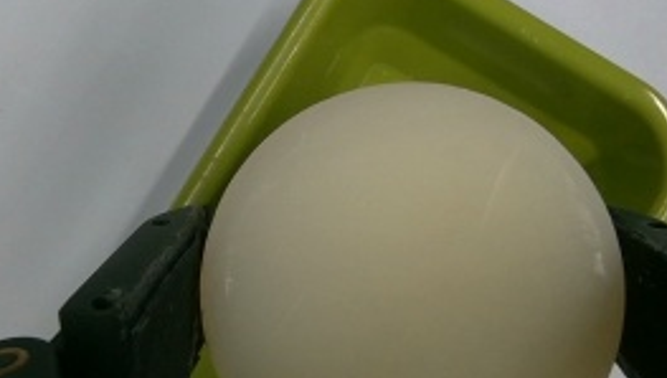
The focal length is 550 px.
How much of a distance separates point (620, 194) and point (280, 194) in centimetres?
8.7

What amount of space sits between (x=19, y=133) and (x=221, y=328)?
3.98 inches

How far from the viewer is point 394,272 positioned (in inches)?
3.05

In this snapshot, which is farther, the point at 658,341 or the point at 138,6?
the point at 138,6

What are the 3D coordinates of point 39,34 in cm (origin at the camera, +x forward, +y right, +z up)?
(15.2, -7.9, 4.2)

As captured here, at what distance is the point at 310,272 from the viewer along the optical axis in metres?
0.079

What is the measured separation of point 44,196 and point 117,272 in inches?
3.48

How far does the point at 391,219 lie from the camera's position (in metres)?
0.077

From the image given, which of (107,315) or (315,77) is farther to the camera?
(315,77)

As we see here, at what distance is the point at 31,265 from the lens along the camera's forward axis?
0.146m

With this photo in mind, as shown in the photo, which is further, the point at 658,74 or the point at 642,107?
the point at 658,74

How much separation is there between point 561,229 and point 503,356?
2.0 cm

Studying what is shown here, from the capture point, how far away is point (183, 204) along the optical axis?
0.369ft

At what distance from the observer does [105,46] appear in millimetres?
152

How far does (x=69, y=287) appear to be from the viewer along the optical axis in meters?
0.145

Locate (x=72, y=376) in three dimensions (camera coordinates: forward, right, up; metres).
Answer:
(0.067, -0.032, -0.023)

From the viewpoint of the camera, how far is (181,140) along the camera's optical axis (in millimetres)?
150
